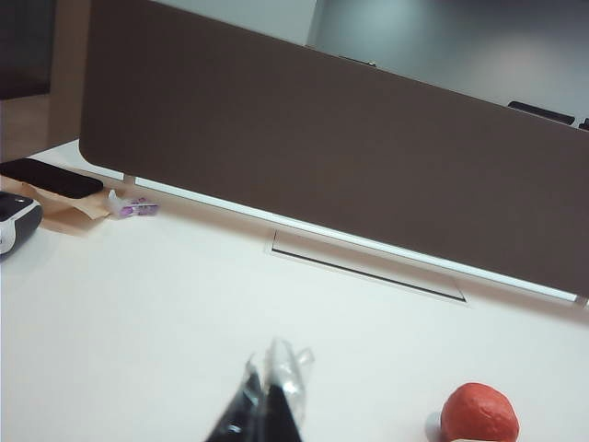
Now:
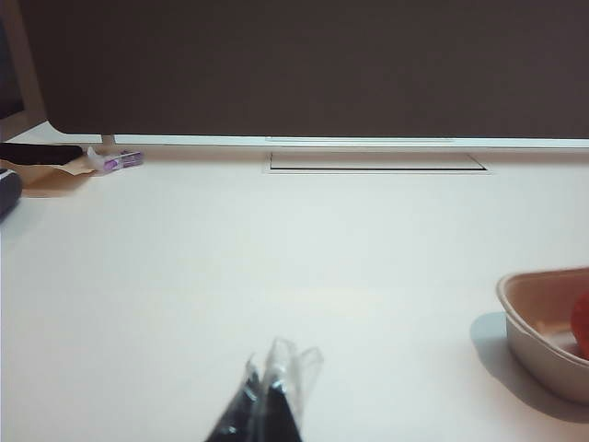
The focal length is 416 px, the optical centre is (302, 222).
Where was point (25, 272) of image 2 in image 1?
[28, 316]
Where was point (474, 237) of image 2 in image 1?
[441, 376]
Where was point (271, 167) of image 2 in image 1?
[273, 248]
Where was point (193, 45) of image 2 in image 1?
[232, 122]
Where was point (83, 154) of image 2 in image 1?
[103, 190]
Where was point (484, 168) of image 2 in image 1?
[464, 298]
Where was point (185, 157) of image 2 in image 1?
[196, 216]
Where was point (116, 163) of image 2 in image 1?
[132, 210]
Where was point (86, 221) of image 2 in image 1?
[94, 270]
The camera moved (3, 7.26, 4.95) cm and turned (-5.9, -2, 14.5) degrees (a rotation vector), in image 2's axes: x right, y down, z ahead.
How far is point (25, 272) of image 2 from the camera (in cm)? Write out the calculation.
Same point in image 1: (28, 316)
Lens distortion: small
With the camera's turn undone = (28, 316) rotated by (5.9, 2, -14.5) degrees = (80, 331)
Disparity in y = 331 − 272 = 59 px
Pixels from centre = 331 − 222 = 109 px
Depth = (focal length × move down − pixels from centre × move ahead) / disparity = (416 × 7.26 − 109 × 4.95) / 59 = (3020.16 − 539.55) / 59 = 2480.61 / 59 = 42.0 cm
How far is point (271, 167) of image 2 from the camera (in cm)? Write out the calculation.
Same point in image 1: (273, 248)
Lens distortion: small
With the camera's turn undone = (273, 248) rotated by (5.9, 2, -14.5) degrees = (289, 210)
Disparity in y = 210 − 167 = 43 px
Pixels from centre = 210 − 222 = -12 px
Depth = (focal length × move down − pixels from centre × move ahead) / disparity = (416 × 7.26 − (-12) × 4.95) / 43 = (3020.16 − (-59.4)) / 43 = 3079.56 / 43 = 71.6 cm
